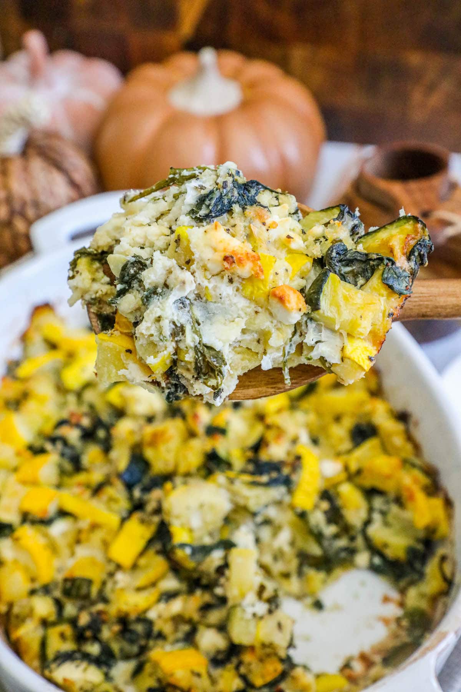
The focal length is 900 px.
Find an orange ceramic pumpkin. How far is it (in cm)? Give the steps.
Position in the image: (211, 123)
Opposite edges: (101, 125), (321, 121)
Size in the image = √((321 − 101)² + (125 − 121)²) = 220 px
Physical size ≈ 12.7 cm
Depth = focal length × physical size ÷ size in the image = 900 × 12.7 ÷ 220 = 52.0 cm
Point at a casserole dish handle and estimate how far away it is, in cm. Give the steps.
Position in the image: (73, 221)
Opposite edges: (32, 243), (122, 193)
Size in the image = √((122 − 32)² + (243 − 193)²) = 103 px
Physical size ≈ 5.0 cm
Depth = focal length × physical size ÷ size in the image = 900 × 5.0 ÷ 103 = 43.7 cm
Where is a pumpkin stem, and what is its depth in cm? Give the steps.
Position in the image: (206, 89)
Opposite edges: (169, 100), (236, 81)
Size in the image = √((236 − 169)² + (100 − 81)²) = 70 px
Physical size ≈ 4.0 cm
Depth = focal length × physical size ÷ size in the image = 900 × 4.0 ÷ 70 = 51.4 cm
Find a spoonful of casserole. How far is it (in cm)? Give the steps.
Position in the image: (240, 287)
Opposite edges: (71, 290), (458, 293)
Size in the image = √((458 − 71)² + (293 − 290)²) = 387 px
Physical size ≈ 12.5 cm
Depth = focal length × physical size ÷ size in the image = 900 × 12.5 ÷ 387 = 29.1 cm
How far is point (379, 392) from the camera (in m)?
0.41
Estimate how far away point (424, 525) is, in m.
0.36
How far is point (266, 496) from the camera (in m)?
0.38
